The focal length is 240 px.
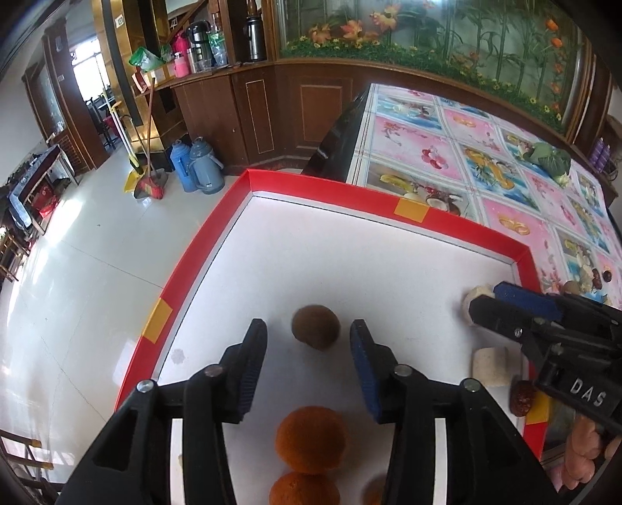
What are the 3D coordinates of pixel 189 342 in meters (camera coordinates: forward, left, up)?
(0.130, 0.074, -0.049)

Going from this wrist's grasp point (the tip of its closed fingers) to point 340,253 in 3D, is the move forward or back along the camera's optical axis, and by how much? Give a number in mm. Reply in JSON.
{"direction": "forward", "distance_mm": 37}

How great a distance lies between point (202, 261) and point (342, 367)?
11.1 cm

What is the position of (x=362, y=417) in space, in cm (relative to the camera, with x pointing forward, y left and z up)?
(10.8, -2.9, -8.3)

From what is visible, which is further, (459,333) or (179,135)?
(179,135)

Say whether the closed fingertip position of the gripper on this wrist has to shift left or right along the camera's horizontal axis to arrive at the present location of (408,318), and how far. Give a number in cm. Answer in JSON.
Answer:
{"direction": "right", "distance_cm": 6.4}

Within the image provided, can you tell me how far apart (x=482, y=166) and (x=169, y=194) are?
1768 mm

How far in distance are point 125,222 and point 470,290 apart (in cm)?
191.2

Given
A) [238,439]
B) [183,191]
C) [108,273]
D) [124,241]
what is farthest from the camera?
[183,191]

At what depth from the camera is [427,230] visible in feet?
0.575

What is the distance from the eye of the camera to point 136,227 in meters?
1.308

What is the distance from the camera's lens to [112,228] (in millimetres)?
1332

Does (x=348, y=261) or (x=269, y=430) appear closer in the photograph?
(x=269, y=430)

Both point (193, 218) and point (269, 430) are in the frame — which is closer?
point (269, 430)

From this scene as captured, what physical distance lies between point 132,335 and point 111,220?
1083mm

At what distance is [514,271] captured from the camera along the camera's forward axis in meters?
0.158

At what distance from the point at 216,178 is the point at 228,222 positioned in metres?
1.374

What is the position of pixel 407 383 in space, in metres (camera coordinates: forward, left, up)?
(0.069, -0.034, -0.041)

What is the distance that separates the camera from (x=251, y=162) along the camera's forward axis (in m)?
1.394

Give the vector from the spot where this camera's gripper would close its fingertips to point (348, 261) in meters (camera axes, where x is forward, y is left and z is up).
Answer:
(0.033, -0.028, 0.036)

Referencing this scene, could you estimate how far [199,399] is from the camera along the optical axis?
2.39 inches

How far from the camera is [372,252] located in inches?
6.63

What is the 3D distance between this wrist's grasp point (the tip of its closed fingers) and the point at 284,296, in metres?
0.027

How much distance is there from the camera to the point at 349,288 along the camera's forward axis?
15.2cm

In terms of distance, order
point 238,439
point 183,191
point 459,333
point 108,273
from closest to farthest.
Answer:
point 238,439 < point 459,333 < point 108,273 < point 183,191

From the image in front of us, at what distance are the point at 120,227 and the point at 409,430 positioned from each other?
1909 millimetres

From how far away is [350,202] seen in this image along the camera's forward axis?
180mm
